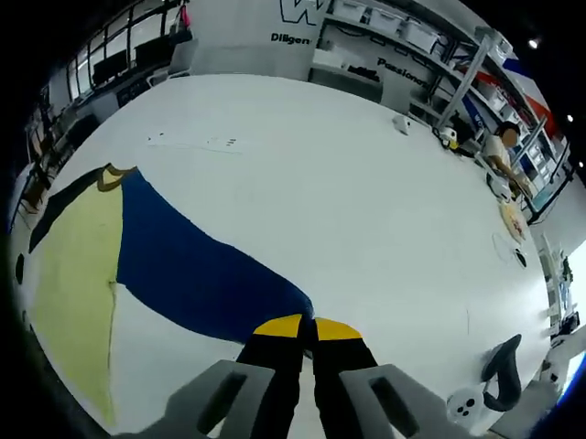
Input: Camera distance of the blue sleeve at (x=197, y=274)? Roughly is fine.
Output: The blue sleeve at (x=197, y=274) sits about 187 mm away.
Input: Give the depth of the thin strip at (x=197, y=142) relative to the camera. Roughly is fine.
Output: I'd estimate 321 mm.
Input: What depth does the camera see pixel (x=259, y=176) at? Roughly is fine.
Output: Depth: 297 mm.
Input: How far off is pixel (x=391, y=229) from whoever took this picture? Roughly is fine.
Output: Roughly 292 mm from the viewpoint.
